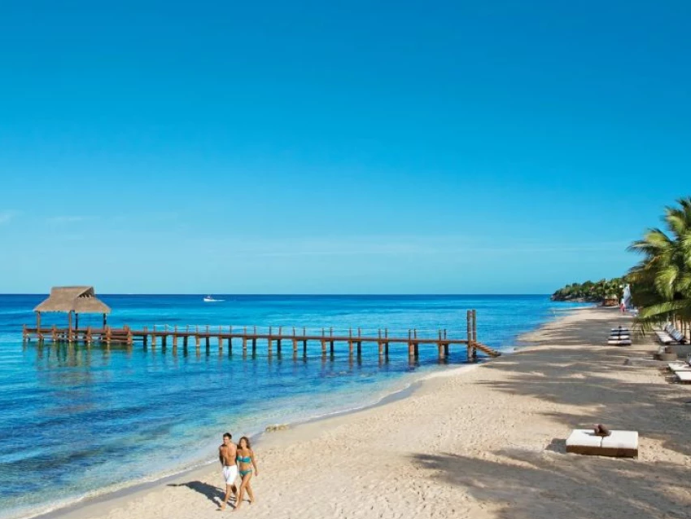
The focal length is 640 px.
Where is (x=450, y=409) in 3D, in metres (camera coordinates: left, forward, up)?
(-3.22, 19.77, -4.60)

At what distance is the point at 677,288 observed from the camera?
82.7 ft

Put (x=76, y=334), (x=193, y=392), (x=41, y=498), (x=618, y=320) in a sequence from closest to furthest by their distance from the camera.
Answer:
(x=41, y=498) < (x=193, y=392) < (x=76, y=334) < (x=618, y=320)

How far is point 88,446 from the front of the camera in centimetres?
1756

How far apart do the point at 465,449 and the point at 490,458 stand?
42.5 inches

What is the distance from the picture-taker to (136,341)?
58817 millimetres

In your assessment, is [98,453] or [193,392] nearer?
[98,453]

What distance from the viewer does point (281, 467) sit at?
549 inches

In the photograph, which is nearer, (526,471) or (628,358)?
(526,471)

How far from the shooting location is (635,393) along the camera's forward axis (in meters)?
20.5

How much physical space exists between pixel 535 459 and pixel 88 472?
10066 millimetres

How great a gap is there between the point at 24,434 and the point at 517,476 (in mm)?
15049

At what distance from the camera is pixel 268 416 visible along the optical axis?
2192cm

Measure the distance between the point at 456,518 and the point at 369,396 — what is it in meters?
16.4

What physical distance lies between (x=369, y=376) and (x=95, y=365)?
59.3ft

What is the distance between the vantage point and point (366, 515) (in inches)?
403

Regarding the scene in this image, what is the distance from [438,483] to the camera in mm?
11645

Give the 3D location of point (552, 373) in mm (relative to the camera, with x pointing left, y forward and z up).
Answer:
(-8497, 26553, -4694)

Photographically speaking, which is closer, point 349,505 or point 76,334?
point 349,505

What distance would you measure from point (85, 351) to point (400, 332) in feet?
96.4

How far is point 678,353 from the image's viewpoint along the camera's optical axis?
32.8 m

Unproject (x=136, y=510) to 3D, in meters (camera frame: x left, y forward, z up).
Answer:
(3.76, 11.47, -4.50)

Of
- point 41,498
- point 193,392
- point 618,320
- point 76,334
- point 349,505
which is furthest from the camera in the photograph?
point 618,320
